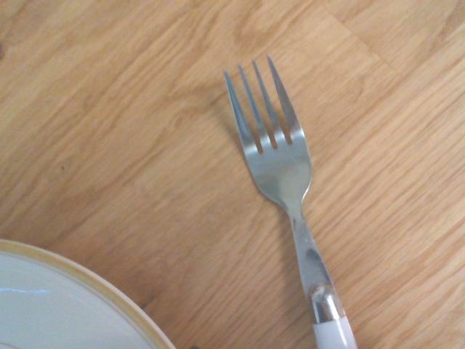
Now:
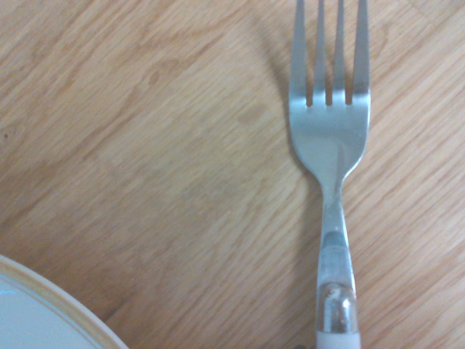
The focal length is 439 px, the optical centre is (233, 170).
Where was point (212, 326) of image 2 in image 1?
[223, 318]
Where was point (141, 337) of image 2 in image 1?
[166, 328]
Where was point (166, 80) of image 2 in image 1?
[188, 122]
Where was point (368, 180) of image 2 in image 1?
[349, 200]
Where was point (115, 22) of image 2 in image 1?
[149, 78]
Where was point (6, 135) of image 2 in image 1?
[63, 167]
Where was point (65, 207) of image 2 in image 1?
[108, 223]
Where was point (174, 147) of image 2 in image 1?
[193, 175]
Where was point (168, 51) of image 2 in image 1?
[190, 99]
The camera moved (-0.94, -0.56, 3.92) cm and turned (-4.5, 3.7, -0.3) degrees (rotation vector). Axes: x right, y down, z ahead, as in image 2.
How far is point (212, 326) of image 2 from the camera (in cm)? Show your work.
In image 1: (223, 318)
Lens distortion: small
With the camera's turn undone = (223, 318) rotated by (4.5, -3.7, 0.3) degrees = (194, 281)
Shift in y = 281 - 326 = -45 px
Pixels from centre = 281 - 170 = 111 px
Depth = (focal length × move down - pixels from centre × move ahead) / shift = (439 × (-0.56) - 111 × 3.92) / (-45) = (-245.84 - 435.12) / (-45) = -680.96 / (-45) = 15.1 cm
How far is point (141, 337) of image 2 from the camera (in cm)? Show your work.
In image 1: (166, 328)
Lens distortion: small
With the camera's turn undone = (166, 328) rotated by (4.5, -3.7, 0.3) degrees = (138, 291)
Shift in y = 291 - 337 = -46 px
Pixels from centre = 291 - 170 = 121 px
Depth = (focal length × move down - pixels from centre × move ahead) / shift = (439 × (-0.56) - 121 × 3.92) / (-46) = (-245.84 - 474.32) / (-46) = -720.16 / (-46) = 15.7 cm
